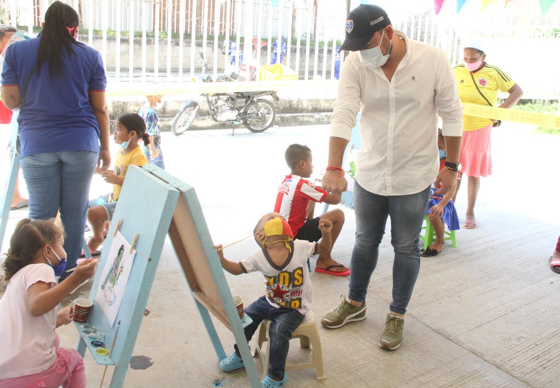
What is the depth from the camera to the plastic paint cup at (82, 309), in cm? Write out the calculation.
Opposite edges: (82, 298), (82, 323)
True size across the line of sight ~ 11.2 cm
Size in pixels = 323 - 298 = 25 px
Focal length ~ 570 px
Distance = focal length * true size / size in pixels = 570 * 11.2 / 25 = 255.4 cm
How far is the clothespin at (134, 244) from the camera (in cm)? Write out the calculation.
Opposite edges: (136, 233), (131, 252)
True size across the line of sight ~ 8.0 cm
Size in pixels = sqrt((136 - 131)**2 + (252 - 233)**2) = 20 px
Distance = focal length * true size / size in pixels = 570 * 8.0 / 20 = 228.0 cm
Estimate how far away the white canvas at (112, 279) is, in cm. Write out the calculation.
Opposite edges: (119, 232), (110, 326)
True size across the line of sight ~ 39.9 cm
Size in pixels = sqrt((119 - 110)**2 + (326 - 232)**2) = 94 px
Distance = focal length * true size / size in pixels = 570 * 39.9 / 94 = 241.9 cm
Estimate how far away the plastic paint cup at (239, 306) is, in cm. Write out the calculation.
Opposite edges: (235, 295), (242, 318)
True size across the line of sight ~ 10.7 cm
Size in pixels = sqrt((242 - 235)**2 + (318 - 295)**2) = 24 px
Distance = focal length * true size / size in pixels = 570 * 10.7 / 24 = 254.1 cm
